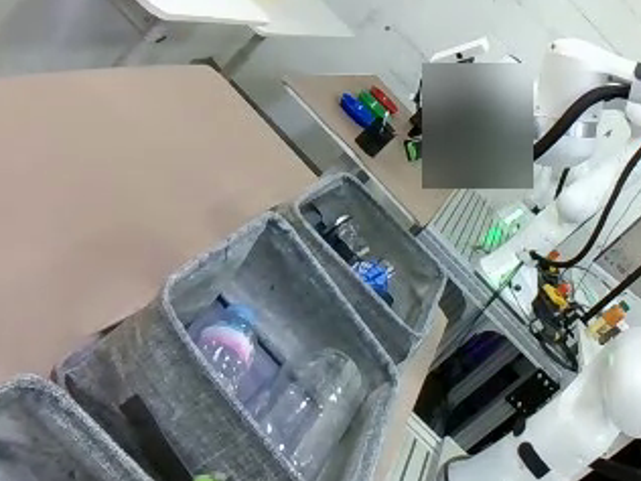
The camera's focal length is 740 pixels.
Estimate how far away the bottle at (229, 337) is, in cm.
70.0
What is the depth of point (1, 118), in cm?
64.1
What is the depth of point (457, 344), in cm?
228.4
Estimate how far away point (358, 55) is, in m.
3.510
